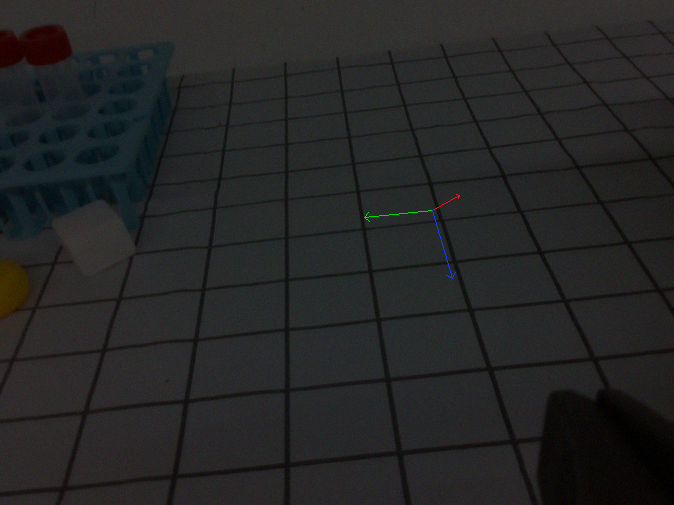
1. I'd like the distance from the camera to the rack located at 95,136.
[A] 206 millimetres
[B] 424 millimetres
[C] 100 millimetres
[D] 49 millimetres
B
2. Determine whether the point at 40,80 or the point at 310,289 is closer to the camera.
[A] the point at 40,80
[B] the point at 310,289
B
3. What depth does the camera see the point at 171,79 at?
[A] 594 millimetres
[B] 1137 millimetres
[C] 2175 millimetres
A
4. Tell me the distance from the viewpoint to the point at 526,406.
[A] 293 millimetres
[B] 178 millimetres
A
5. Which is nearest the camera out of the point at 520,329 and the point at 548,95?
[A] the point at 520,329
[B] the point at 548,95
A
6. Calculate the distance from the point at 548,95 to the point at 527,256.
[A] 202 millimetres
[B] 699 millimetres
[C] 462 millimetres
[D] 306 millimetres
A
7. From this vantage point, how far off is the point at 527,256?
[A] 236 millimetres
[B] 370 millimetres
B
